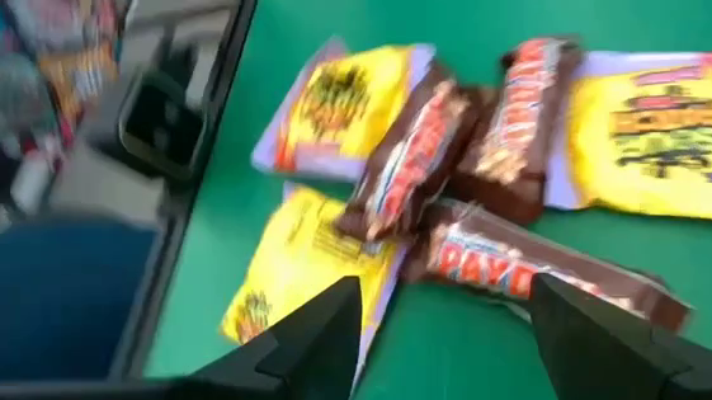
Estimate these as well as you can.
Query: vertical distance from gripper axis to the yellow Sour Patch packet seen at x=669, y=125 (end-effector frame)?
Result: 3.7 centimetres up relative to the gripper axis.
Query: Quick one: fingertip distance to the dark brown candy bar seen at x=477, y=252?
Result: About 4.1 centimetres.
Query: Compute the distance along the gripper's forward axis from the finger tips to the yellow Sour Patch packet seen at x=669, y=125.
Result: Approx. 7.2 centimetres.
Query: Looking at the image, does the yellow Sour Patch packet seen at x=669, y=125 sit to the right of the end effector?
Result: Yes
